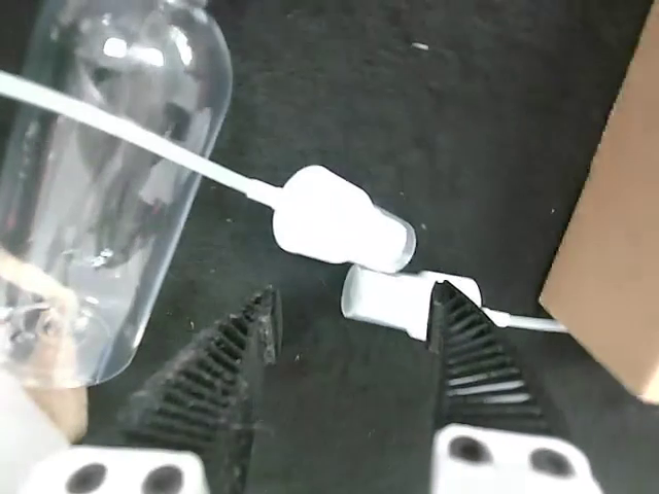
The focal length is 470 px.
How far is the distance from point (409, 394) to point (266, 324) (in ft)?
0.309

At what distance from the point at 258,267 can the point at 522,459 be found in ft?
0.333

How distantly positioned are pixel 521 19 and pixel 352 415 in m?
0.152

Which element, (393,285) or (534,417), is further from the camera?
(393,285)

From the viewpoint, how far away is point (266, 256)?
155 millimetres

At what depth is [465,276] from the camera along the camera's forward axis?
0.169 meters

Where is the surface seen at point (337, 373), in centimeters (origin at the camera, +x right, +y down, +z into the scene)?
(0.5, 5.0, 17.9)

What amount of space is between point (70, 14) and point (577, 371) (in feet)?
0.713

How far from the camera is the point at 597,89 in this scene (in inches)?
5.82

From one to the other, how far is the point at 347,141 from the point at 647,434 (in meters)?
0.206

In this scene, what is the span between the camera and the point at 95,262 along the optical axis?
14.1 centimetres

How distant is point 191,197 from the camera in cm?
14.1

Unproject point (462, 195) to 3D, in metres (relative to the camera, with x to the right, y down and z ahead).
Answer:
(0.046, -0.016, 0.156)

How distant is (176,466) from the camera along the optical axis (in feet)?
0.245

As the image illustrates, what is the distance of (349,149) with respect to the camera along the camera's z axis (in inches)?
5.69

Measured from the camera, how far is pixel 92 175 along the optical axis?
0.130m

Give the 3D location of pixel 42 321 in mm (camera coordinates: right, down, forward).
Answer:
(-87, 25, 145)

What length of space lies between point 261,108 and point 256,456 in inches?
5.41

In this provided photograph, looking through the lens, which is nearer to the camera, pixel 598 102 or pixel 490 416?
pixel 490 416

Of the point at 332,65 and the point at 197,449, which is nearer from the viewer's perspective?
the point at 197,449

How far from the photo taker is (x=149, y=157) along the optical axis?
13.1cm
